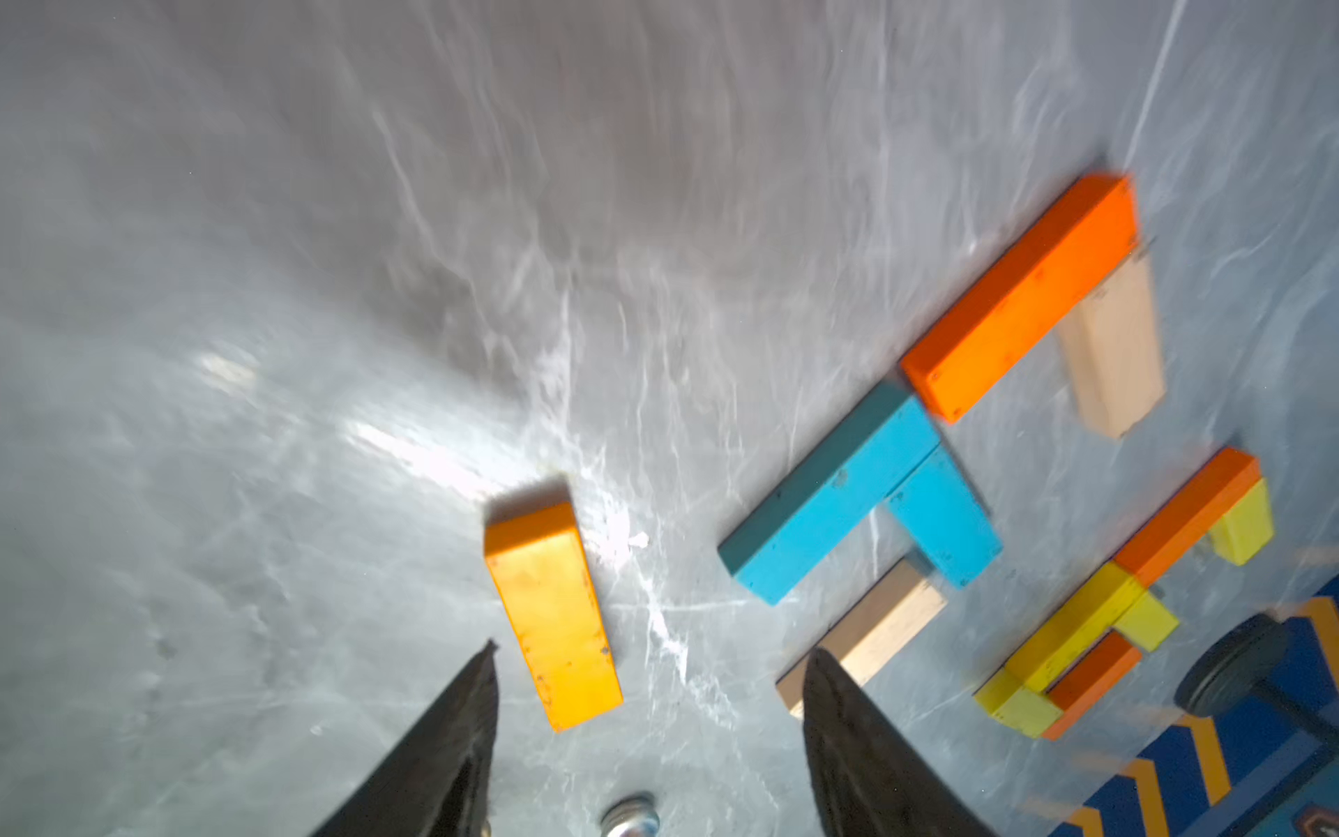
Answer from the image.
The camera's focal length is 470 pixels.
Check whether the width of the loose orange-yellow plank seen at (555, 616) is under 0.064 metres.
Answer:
yes
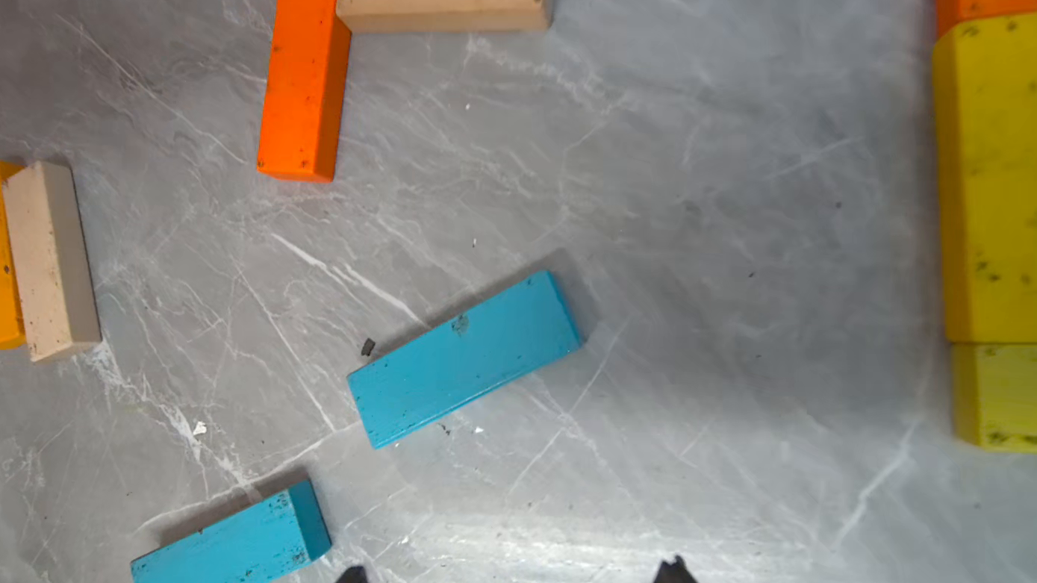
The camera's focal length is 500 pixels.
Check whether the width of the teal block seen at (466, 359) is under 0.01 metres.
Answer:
no
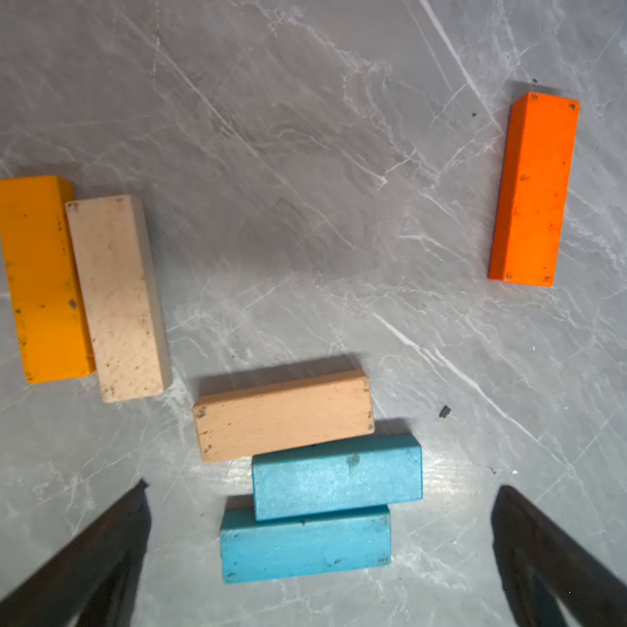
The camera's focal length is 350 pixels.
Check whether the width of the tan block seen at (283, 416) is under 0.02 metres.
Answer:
no
